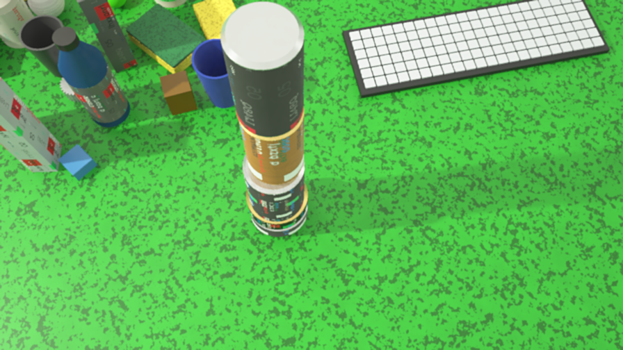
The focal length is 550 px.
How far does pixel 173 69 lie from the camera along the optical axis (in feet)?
2.940

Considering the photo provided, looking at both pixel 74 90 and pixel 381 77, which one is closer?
pixel 74 90

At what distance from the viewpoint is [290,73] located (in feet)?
1.460

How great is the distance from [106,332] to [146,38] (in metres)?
0.465

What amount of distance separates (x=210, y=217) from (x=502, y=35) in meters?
0.571

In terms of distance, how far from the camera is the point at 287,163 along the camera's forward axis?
59.6cm

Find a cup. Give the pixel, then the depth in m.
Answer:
(42, 38), 0.879 m

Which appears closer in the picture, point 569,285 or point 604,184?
point 569,285

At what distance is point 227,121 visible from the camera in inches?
34.72

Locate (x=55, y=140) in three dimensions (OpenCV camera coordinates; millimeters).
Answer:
(-387, -52, 839)

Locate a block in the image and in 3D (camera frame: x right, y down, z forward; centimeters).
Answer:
(78, 162), at (-34.8, -1.9, 82.6)

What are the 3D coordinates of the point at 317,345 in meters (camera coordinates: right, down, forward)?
(0.008, 0.231, 0.749)

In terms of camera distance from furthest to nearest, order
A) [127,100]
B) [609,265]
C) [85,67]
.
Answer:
[127,100]
[609,265]
[85,67]

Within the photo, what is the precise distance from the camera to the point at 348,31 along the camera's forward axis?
93.9 centimetres

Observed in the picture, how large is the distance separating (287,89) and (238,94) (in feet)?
0.144

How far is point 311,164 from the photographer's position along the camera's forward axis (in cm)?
85.5

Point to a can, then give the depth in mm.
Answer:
(265, 67), 424 mm

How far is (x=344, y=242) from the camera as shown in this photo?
2.646 feet

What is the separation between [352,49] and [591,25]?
1.361 ft

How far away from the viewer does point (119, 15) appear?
96.1 cm
